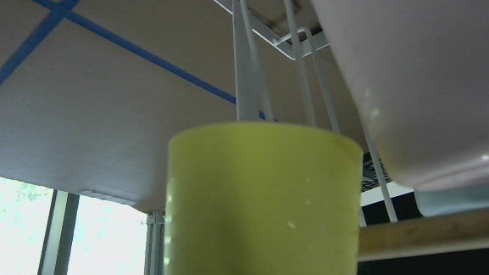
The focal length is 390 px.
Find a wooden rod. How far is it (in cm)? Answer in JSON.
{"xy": [421, 234], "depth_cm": 14.5}
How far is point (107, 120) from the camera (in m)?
0.431
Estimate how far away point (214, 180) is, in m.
0.088
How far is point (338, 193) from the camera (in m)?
0.091
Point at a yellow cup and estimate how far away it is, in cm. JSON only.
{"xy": [259, 222], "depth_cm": 8.3}
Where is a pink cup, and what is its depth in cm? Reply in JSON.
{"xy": [404, 35], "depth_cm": 10.8}
